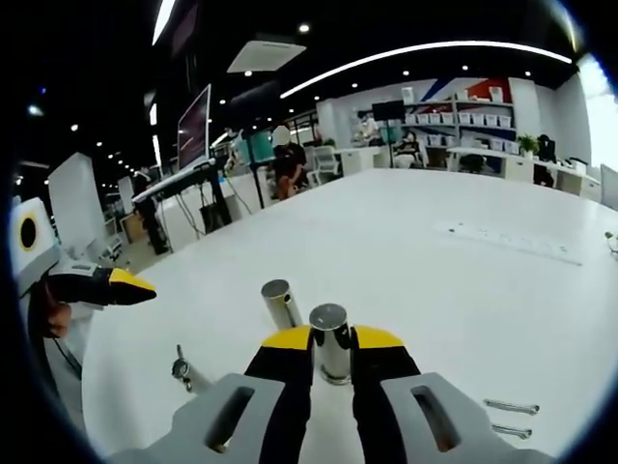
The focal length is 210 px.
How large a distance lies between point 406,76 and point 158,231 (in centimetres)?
639.1

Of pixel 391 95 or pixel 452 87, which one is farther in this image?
pixel 391 95

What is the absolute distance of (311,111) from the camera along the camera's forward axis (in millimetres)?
5313

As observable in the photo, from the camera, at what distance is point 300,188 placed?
221.9 centimetres

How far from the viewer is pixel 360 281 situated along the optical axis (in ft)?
0.719

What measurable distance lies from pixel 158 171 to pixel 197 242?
487.5 cm

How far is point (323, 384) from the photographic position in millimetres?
118

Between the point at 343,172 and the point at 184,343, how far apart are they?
364.8 cm

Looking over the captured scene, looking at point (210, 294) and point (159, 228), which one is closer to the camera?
point (210, 294)

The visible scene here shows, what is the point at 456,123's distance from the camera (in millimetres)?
3367

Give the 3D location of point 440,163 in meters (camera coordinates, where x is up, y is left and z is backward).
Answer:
(1.685, -2.762, -3.972)

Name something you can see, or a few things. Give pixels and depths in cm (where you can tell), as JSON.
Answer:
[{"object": "bare pin", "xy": [281, 303], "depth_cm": 12.4}, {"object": "white power strip", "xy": [512, 243]}]

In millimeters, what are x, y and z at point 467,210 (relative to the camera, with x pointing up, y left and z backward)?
(54, -301, -342)

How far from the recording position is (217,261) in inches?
12.63

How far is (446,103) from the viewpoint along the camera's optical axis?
338.9cm

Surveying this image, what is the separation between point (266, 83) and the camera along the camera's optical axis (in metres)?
1.371

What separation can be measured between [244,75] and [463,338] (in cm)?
432.9
